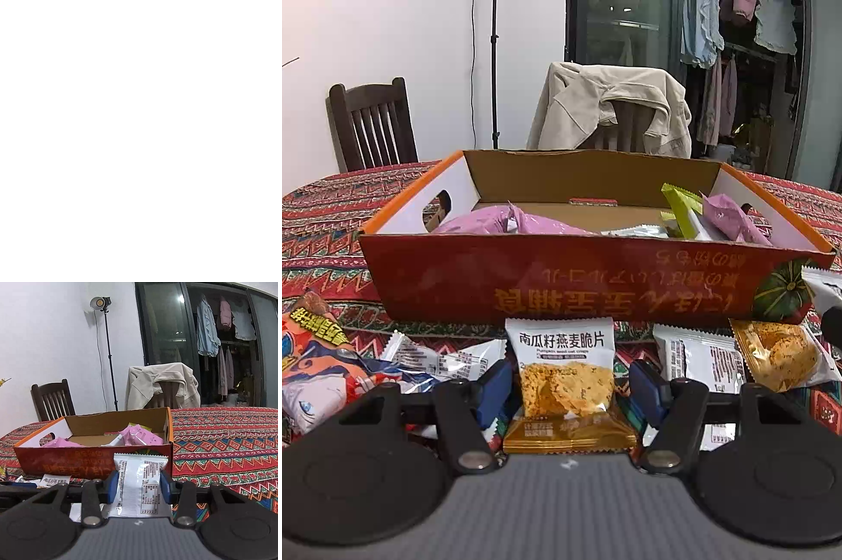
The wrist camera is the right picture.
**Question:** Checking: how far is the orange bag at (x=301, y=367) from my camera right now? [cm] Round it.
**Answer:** Along the camera's viewing axis, the orange bag at (x=301, y=367) is 12cm out.

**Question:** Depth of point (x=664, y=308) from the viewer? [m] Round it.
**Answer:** In camera coordinates, point (x=664, y=308) has a depth of 0.20m.

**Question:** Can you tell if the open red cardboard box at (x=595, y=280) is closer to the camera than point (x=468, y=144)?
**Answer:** yes

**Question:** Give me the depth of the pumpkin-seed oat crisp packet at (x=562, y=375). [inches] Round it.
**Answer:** The pumpkin-seed oat crisp packet at (x=562, y=375) is at a depth of 6in.

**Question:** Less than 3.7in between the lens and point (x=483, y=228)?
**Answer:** no

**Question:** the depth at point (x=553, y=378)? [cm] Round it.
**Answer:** The camera sees point (x=553, y=378) at a depth of 16cm.

